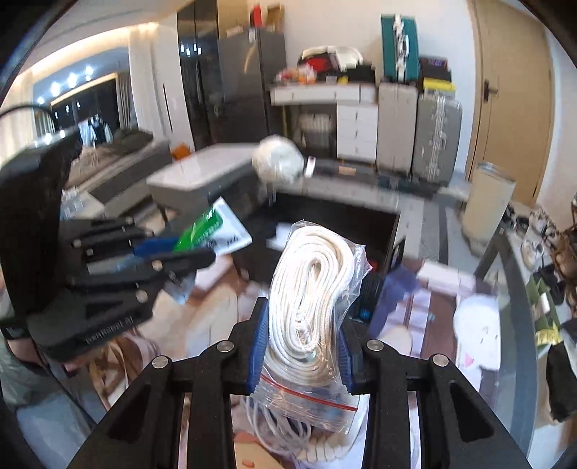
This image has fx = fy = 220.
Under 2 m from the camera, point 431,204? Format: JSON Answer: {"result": true}
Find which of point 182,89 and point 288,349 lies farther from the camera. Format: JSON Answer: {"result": "point 182,89"}
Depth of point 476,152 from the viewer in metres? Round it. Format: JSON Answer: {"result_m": 1.4}
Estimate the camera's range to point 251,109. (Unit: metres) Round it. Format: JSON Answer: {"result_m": 1.8}
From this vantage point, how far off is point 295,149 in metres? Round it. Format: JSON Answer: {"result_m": 0.5}
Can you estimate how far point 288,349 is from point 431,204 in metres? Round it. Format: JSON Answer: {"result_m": 1.5}
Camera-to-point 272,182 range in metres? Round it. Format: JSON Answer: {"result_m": 0.5}
